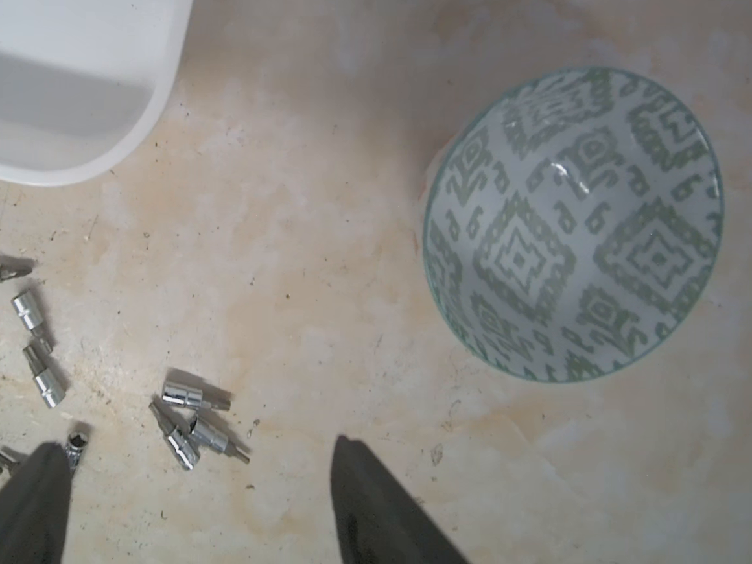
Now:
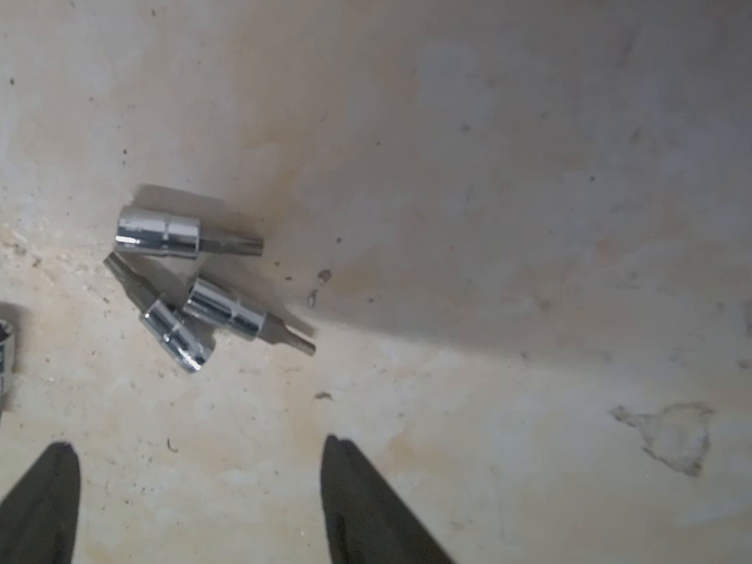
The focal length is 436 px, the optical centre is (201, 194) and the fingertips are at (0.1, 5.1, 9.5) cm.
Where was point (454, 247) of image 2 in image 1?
[314, 414]
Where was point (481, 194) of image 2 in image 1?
[326, 391]
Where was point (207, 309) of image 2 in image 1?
[199, 435]
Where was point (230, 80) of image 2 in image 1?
[223, 328]
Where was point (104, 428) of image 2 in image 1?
[124, 503]
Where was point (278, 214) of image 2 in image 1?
[238, 390]
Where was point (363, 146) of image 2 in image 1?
[278, 364]
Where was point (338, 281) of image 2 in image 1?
[263, 425]
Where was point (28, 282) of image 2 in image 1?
[100, 412]
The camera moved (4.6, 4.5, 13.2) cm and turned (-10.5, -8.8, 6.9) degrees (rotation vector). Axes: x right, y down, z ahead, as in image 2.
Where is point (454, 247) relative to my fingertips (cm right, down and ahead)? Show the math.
Same point in image 1: (314, 414)
Lens distortion: small, but non-square pixels can throw off triangulation
Depth by eye ≈ 10.8 cm
Right of the camera = (x - centre x) * depth / focal length = (454 - 201) * 10.8 / 436 = 6.3 cm
Down from the camera = (y - centre y) * depth / focal length = (247 - 194) * 10.8 / 436 = 1.3 cm
From the fingertips = (right, down, depth) - fingertips = (6.3, 1.3, 10.8) - (0.1, 5.1, 9.5) = (6.2, -3.8, 1.3) cm
Between the fingers? no
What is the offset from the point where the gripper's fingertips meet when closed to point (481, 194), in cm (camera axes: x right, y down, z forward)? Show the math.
Same point in image 1: (326, 391)
Lens distortion: small, but non-square pixels can throw off triangulation
Depth by eye ≈ 10.4 cm
Right of the camera = (x - centre x) * depth / focal length = (481 - 201) * 10.4 / 436 = 6.7 cm
Down from the camera = (y - centre y) * depth / focal length = (194 - 194) * 10.4 / 436 = 0.0 cm
From the fingertips = (right, down, depth) - fingertips = (6.7, 0.0, 10.4) - (0.1, 5.1, 9.5) = (6.6, -5.1, 0.9) cm
Between the fingers? no
